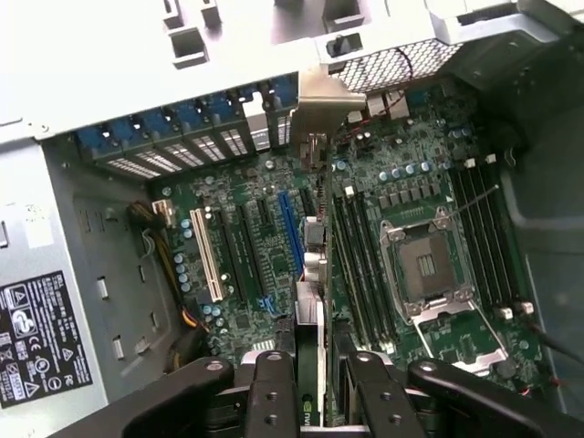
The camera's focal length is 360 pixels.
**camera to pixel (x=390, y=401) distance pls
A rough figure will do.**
8 cm

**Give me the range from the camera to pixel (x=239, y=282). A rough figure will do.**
33 cm

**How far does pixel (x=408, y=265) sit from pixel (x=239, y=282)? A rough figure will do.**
16 cm

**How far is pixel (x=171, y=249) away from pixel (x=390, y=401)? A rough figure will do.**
29 cm

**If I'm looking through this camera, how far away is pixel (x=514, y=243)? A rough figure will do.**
35 cm

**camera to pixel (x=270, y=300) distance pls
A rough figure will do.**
34 cm

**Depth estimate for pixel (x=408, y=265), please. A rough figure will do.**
34 cm

